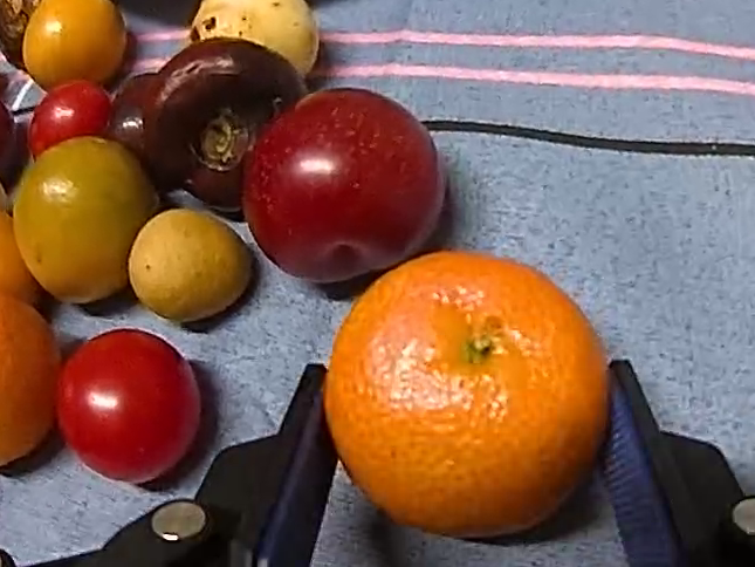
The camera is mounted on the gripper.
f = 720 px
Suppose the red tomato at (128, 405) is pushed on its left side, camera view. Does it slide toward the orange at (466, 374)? yes
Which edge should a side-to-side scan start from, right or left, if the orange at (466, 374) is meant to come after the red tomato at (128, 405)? left
